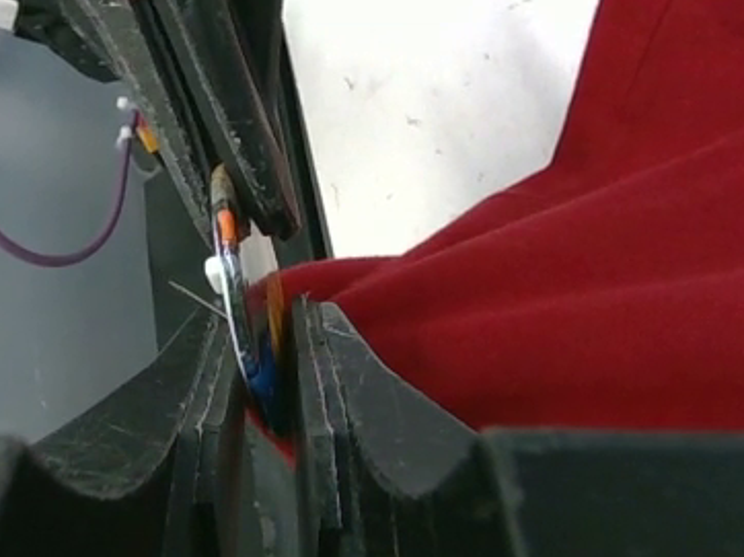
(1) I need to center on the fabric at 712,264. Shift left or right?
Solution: Right, as far as I can tell.
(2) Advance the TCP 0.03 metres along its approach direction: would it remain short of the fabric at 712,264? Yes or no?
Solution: Yes.
